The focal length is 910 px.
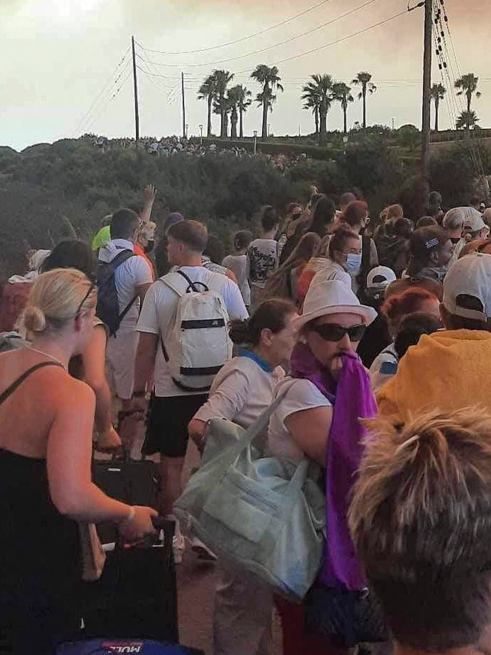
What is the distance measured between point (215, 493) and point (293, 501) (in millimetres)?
268

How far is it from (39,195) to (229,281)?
4813 mm

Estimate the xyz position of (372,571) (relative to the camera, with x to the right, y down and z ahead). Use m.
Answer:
(0.19, 0.36, 1.41)

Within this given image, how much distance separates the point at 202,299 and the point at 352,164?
742 inches

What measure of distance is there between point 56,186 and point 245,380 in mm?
7061

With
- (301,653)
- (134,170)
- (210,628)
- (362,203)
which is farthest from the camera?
(134,170)

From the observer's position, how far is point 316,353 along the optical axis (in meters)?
3.21

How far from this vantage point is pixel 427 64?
22.8 meters

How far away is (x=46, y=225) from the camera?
31.8 ft

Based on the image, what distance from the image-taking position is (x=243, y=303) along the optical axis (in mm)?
6648

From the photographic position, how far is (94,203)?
10.9 metres

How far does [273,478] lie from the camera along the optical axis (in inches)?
123

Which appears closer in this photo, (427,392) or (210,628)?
(427,392)

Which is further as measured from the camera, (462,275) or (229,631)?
(229,631)

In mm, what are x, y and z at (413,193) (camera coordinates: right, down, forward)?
(3991, -3159, 21172)

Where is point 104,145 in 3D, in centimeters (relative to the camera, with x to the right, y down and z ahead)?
(-191, -249, 1247)

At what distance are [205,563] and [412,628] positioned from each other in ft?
14.6

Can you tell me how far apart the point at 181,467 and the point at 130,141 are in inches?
349

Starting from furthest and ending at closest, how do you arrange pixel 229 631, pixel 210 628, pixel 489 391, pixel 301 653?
pixel 210 628, pixel 229 631, pixel 301 653, pixel 489 391

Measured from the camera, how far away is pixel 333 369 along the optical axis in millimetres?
3180

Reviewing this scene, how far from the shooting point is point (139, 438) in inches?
273

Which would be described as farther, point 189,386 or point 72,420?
point 189,386

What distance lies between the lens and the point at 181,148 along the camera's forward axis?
1634cm
